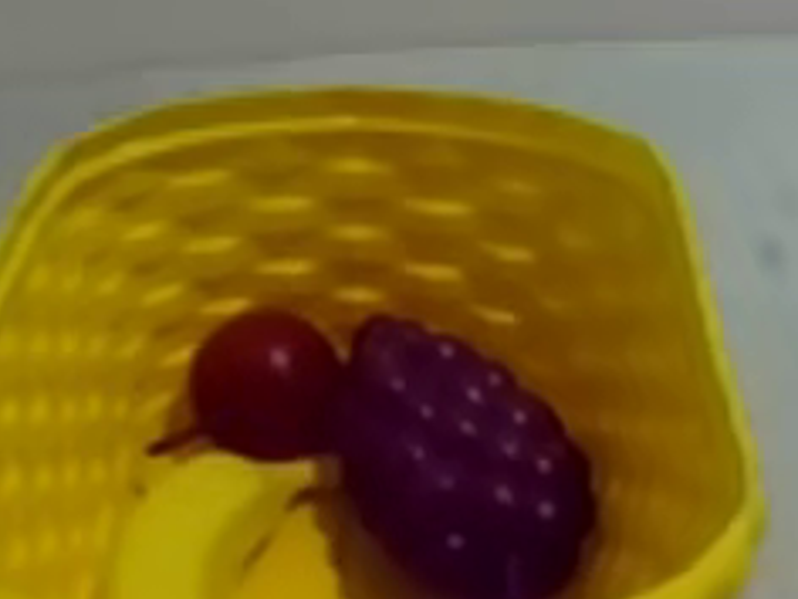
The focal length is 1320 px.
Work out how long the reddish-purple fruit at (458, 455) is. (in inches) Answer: about 3.4 in
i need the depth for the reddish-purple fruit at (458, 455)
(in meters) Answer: about 0.356 m
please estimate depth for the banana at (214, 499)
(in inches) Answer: about 14.9 in
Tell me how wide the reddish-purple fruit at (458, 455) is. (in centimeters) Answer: about 6.0 cm
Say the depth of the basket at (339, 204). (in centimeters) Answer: about 41.1 cm
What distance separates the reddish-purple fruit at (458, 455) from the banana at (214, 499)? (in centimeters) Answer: about 7.3 cm
